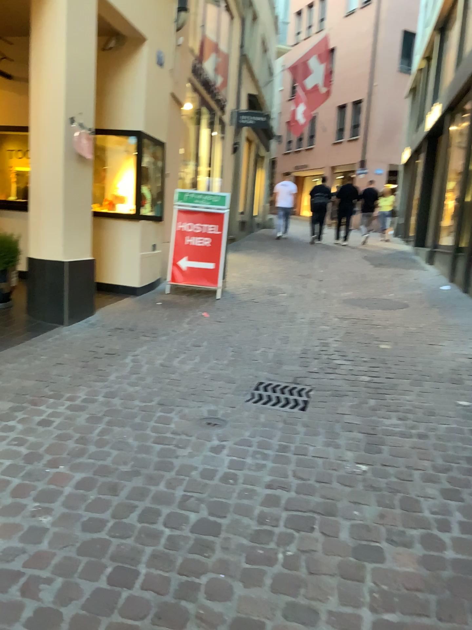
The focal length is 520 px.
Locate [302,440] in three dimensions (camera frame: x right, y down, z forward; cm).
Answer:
(34, 66, 261)

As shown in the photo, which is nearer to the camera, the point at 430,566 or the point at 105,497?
the point at 430,566

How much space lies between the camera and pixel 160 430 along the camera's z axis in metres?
2.61

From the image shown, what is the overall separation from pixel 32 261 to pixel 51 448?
7.87ft

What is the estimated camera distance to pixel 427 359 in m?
3.95

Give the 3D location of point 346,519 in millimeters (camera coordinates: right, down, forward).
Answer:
(420, 793, 1971)

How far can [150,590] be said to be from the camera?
1584mm

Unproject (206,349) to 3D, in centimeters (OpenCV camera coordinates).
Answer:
(-22, 32, 401)

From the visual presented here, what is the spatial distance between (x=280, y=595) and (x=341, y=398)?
170 cm

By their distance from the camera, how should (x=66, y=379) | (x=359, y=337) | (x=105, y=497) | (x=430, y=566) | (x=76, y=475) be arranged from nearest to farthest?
1. (x=430, y=566)
2. (x=105, y=497)
3. (x=76, y=475)
4. (x=66, y=379)
5. (x=359, y=337)

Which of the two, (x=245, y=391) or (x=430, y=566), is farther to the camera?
(x=245, y=391)

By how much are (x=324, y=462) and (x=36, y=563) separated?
4.19 feet

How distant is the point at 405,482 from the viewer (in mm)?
2232

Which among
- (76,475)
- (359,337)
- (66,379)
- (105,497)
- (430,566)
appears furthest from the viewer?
(359,337)

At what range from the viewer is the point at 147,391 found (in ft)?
10.2

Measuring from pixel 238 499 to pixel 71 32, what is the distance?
3.72 meters

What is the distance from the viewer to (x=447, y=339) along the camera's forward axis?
4.50m

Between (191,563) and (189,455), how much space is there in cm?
71

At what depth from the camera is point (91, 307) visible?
4695mm

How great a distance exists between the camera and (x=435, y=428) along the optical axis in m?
2.76

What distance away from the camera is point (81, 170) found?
433 cm

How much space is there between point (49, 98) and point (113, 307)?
187cm

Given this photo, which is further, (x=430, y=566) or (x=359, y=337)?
(x=359, y=337)
